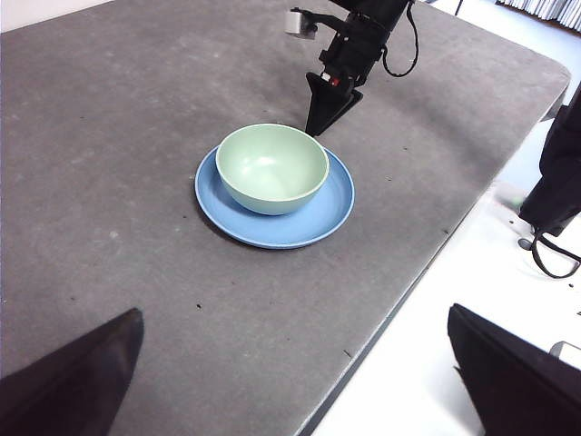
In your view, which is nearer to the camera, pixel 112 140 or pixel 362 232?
pixel 362 232

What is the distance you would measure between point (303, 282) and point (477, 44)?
29.16 inches

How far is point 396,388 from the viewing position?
401 millimetres

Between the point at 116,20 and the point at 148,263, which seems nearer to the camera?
the point at 148,263

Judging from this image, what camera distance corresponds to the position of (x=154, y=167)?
1.810 feet

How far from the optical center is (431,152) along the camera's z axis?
642 millimetres

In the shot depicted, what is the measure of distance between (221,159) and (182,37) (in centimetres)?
40.2

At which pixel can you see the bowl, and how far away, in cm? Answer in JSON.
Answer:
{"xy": [272, 163], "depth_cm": 56.2}

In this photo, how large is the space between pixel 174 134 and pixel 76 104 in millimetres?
158

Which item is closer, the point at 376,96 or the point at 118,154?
the point at 118,154

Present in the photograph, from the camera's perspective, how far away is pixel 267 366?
39.7 cm

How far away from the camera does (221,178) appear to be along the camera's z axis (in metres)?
0.48

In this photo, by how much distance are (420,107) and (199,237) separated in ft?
1.50

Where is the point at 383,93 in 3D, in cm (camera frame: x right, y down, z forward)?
(15.3, -22.3, 73.5)

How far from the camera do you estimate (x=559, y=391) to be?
0.250ft

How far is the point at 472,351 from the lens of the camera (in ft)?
0.35

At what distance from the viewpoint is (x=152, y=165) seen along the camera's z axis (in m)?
0.55

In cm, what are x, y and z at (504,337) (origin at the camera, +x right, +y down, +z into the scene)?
(4.9, 2.8, 9.8)
